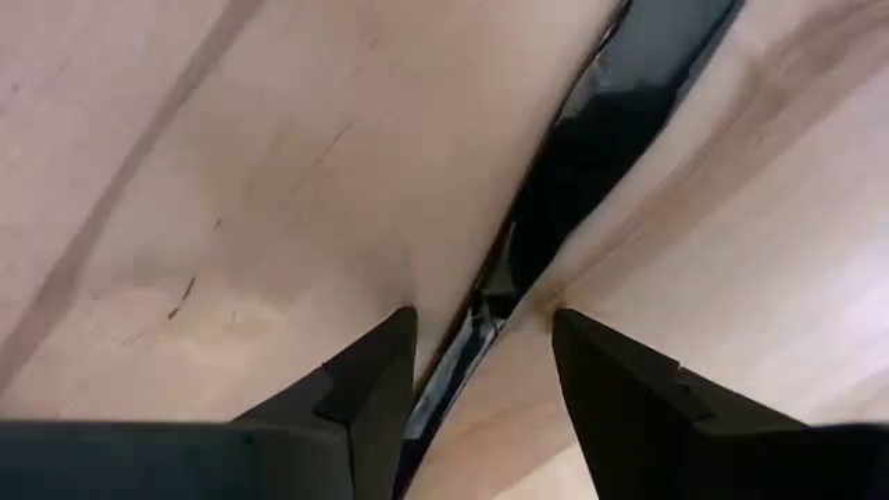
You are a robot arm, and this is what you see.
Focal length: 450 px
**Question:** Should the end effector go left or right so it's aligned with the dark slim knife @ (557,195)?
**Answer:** right

